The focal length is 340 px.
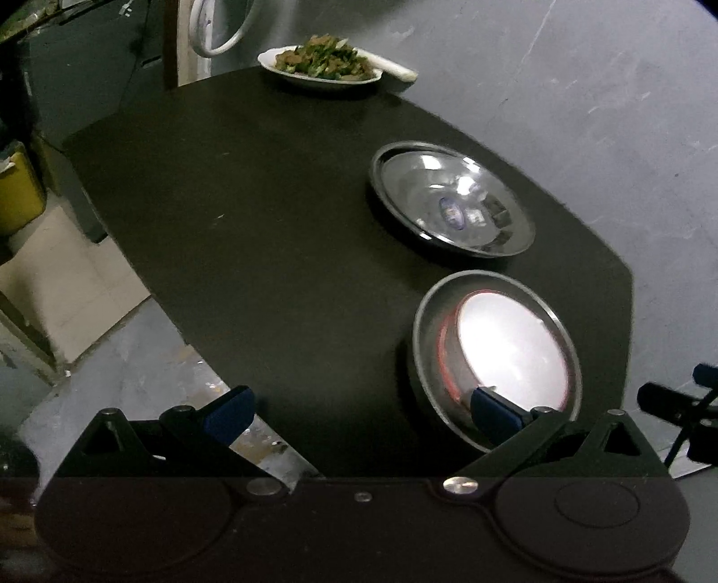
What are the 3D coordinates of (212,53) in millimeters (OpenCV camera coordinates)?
(-306, -515, 480)

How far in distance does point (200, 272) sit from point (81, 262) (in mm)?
1224

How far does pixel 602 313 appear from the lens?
1.062ft

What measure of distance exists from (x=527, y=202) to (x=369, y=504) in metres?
0.449

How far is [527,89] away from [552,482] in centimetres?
50.6

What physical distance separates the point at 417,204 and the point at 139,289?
3.478 feet

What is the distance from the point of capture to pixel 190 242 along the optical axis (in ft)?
0.781

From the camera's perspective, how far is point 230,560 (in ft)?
0.120

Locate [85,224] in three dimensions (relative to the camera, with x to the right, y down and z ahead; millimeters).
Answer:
(-1054, -314, 914)

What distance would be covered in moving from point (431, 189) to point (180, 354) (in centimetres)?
88.9

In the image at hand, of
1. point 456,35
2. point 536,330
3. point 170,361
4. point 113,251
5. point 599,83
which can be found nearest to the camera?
point 536,330

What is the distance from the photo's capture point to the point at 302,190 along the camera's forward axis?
0.977 feet

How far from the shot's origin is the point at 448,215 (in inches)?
12.43

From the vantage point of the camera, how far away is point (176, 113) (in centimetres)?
33.2

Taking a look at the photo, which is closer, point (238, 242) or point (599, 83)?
point (238, 242)

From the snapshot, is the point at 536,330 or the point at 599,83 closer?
the point at 536,330

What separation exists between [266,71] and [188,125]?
22.3cm

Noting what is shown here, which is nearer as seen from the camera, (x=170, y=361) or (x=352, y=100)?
(x=352, y=100)

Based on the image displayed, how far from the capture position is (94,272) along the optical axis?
0.951 m

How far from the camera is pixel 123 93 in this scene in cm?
68.2

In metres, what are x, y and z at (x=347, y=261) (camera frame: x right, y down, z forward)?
(-0.013, -0.036, 0.265)

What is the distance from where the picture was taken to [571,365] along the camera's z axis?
195mm

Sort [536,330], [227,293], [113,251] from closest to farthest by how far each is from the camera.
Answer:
[536,330] → [227,293] → [113,251]
